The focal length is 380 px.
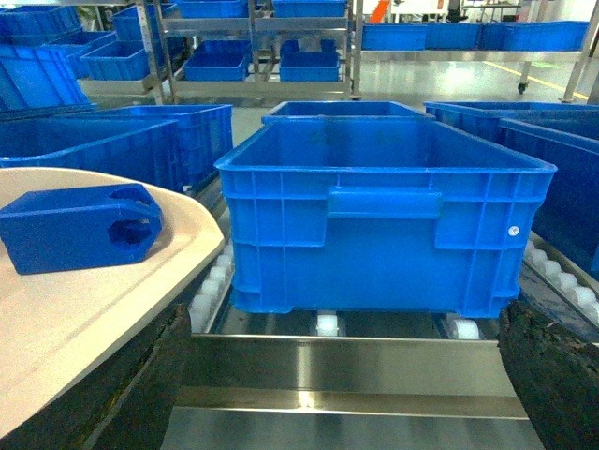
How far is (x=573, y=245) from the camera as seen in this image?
539 mm

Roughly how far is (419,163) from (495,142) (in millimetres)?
160

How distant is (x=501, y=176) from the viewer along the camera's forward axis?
1.126ft

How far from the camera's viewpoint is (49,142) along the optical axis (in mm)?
816

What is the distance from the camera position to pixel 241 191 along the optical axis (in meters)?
0.359

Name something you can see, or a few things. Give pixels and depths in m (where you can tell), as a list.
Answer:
- rail (346,367)
- tray (85,310): 0.219 m

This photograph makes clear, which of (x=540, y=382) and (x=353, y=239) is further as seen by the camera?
(x=353, y=239)

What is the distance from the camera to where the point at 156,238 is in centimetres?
28.2

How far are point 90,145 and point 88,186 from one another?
25.7cm

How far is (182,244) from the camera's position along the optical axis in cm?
27.8

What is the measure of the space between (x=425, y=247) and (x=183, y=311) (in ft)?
1.042

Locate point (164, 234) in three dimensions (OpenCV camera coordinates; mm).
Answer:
(-108, 2, 285)

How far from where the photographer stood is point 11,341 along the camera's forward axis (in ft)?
0.663

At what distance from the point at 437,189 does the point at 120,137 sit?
470mm

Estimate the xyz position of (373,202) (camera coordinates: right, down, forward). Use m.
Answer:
(0.061, -0.027, 0.340)

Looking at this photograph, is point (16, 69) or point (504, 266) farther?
point (16, 69)

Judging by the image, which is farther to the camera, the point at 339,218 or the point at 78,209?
the point at 339,218

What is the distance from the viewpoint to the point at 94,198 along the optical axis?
0.250 metres
